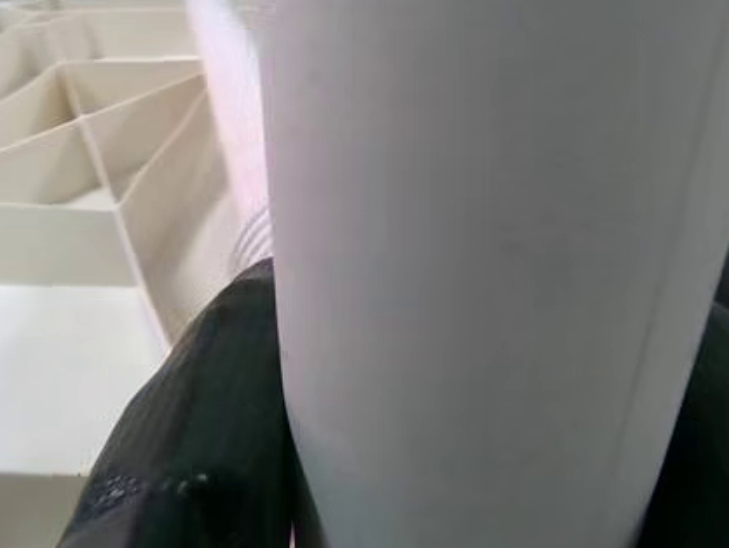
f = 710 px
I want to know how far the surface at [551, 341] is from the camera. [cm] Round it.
Looking through the camera, the surface at [551, 341] is about 5 centimetres away.
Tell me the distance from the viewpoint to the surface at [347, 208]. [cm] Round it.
From where the picture was taken, the surface at [347, 208] is about 5 centimetres away.
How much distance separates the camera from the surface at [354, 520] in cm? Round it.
The surface at [354, 520] appears at a camera distance of 6 centimetres.
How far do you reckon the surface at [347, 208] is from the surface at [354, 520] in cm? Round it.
As the crow flies, the surface at [347, 208] to the surface at [354, 520] is 3 centimetres.
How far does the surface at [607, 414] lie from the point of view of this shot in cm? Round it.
From the lens, the surface at [607, 414] is about 6 centimetres away.
